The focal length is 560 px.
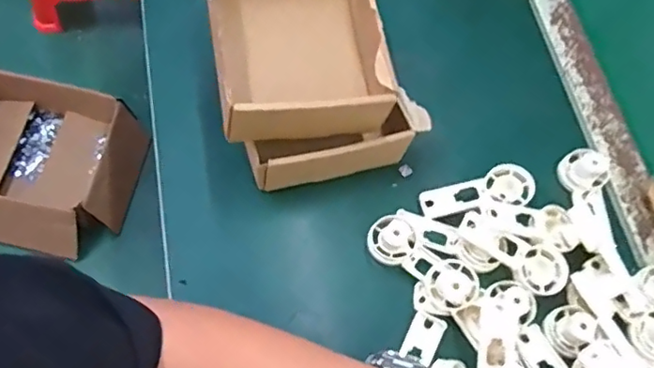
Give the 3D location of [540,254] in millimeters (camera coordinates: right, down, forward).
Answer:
(173, 60, 483)

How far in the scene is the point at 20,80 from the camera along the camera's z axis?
1204 millimetres

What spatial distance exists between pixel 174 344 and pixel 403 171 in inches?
10.51

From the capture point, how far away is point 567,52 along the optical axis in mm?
613

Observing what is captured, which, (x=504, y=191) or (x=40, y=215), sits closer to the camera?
(x=504, y=191)

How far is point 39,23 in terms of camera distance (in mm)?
1343

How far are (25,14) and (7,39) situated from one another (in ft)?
0.252

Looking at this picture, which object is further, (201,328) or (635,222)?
(635,222)

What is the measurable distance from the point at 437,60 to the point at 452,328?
0.263m

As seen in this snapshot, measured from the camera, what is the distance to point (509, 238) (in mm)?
478

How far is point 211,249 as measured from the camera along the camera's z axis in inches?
21.20

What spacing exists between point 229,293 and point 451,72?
0.304m

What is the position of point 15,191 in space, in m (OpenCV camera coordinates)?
(-0.698, 0.015, 1.185)

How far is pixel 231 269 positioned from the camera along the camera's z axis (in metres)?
0.539

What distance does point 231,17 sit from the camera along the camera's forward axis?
0.490 m

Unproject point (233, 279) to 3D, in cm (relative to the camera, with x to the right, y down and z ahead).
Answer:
(-9.3, 9.4, 53.9)

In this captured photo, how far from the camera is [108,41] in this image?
1.436 meters

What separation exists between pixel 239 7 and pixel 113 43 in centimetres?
108.5

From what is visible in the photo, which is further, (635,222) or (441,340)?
(635,222)

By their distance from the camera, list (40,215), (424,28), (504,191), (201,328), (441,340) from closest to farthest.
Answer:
(201,328) → (441,340) → (504,191) → (424,28) → (40,215)

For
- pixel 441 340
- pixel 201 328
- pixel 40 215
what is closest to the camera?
pixel 201 328

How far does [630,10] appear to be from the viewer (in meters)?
0.861
